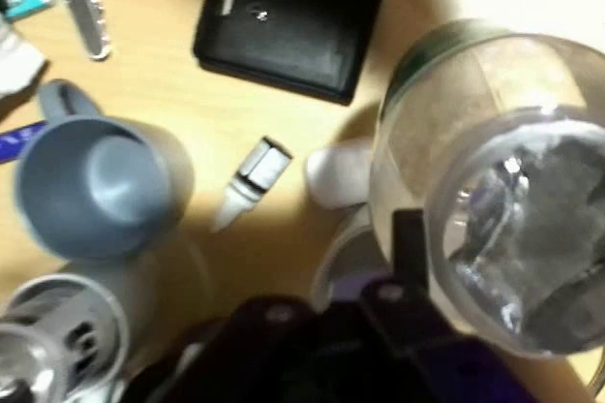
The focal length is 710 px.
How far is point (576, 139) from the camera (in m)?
0.154
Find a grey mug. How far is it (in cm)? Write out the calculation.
Pixel: (105, 174)
Endpoints: (59, 256), (126, 121)
Size in the image = √((126 − 59)² + (256 − 121)²) = 151 px
Actual size ≈ 9.3 cm
Distance from the camera = focal length × actual size / size in the image = 710 × 9.3 / 151 = 43.7 cm
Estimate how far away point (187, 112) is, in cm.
48.5
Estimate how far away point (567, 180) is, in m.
0.155
